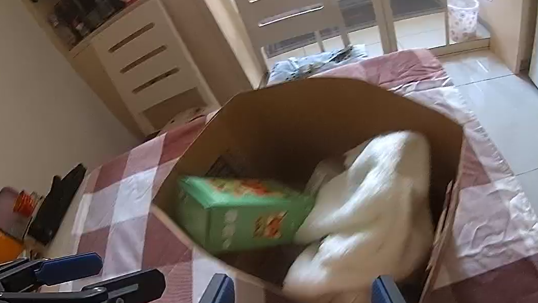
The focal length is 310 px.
A gripper closing on the white cloth at (368,225) needs an opening of about 9.7 centimetres.
The direct distance between the white cloth at (368,225) and the green printed box at (226,213) works out to 10.0 centimetres.
The depth of the white cloth at (368,225) is 19.9 centimetres.
